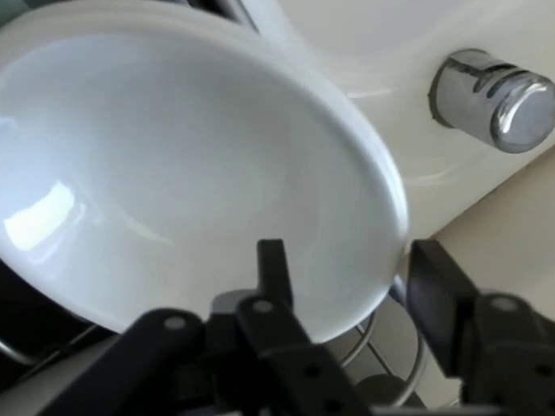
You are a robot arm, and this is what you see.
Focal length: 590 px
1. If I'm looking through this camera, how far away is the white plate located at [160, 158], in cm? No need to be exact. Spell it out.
Eighteen centimetres.
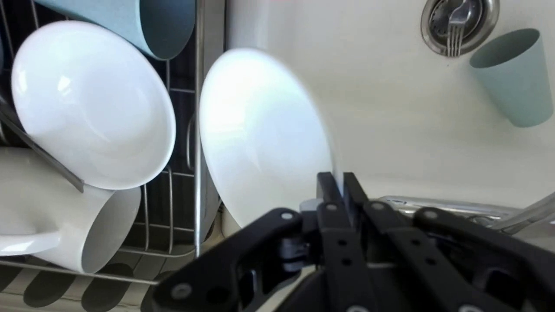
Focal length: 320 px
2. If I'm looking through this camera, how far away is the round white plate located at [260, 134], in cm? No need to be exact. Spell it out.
Twenty centimetres.
